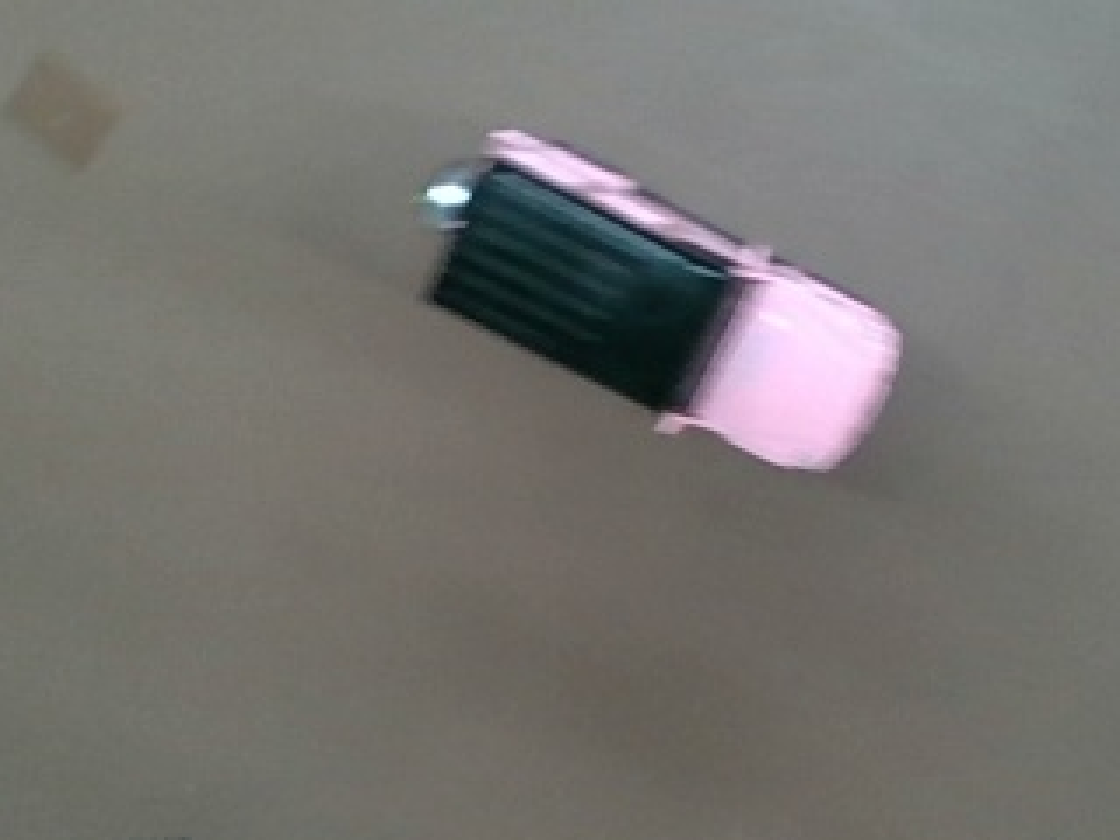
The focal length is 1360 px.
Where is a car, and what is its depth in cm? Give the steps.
Pixel: (691, 320)
Edges: (606, 386), (694, 219)
Apparent span = √((694 - 606)² + (386 - 219)²) = 189 px
Real span ≈ 5.0 cm
Distance = focal length · real span / apparent span = 1360 · 5.0 / 189 = 36.0 cm
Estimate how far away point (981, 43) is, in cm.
37.6
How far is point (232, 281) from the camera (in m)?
0.399
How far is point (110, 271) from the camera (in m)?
0.401
